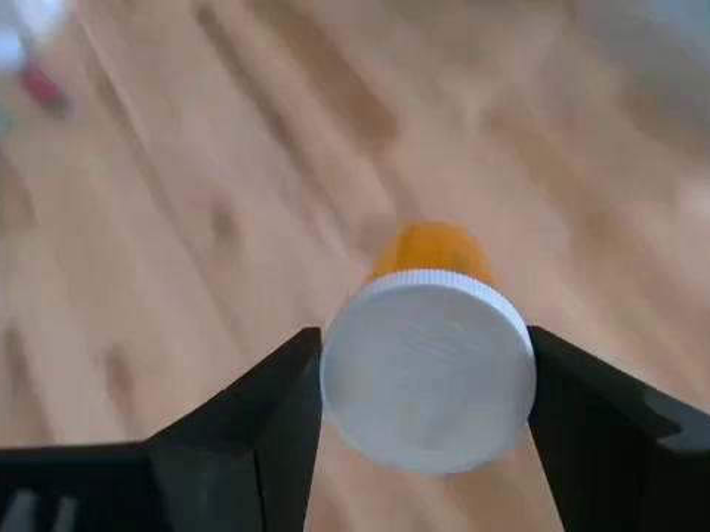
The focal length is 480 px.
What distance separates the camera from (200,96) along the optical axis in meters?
0.407

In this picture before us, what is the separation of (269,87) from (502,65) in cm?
18.9

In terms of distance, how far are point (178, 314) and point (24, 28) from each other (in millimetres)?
308

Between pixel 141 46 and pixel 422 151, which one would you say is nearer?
pixel 422 151

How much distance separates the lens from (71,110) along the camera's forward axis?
0.424 metres

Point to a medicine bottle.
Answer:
[432,251]

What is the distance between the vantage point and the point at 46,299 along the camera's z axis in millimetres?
355

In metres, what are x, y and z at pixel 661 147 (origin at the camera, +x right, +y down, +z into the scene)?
(0.217, -0.084, 0.325)

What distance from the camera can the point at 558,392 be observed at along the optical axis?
0.272 ft

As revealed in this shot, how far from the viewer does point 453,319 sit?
88 mm

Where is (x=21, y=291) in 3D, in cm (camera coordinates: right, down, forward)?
(-24.3, 1.9, 36.1)

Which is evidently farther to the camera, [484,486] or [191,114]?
[191,114]

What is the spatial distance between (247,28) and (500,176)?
0.265m

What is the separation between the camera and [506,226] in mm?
321

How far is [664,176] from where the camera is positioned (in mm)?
316

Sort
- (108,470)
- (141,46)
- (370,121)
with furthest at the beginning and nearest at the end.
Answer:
(141,46) > (370,121) > (108,470)

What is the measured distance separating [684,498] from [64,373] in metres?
0.365

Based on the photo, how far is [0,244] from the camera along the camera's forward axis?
38.1cm
